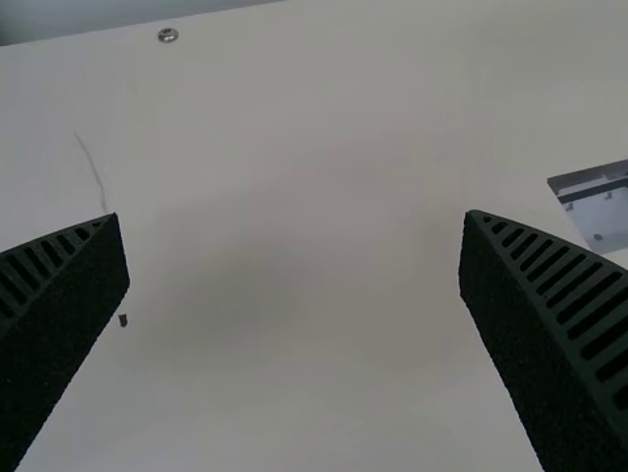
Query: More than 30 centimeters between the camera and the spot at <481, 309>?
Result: No
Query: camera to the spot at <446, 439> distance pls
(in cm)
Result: 21.5 centimeters
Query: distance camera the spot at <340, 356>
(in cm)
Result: 23.4 centimeters
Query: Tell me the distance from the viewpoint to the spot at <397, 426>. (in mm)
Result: 218 millimeters
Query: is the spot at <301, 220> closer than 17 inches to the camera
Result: Yes
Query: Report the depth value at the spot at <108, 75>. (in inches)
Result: 13.0 inches
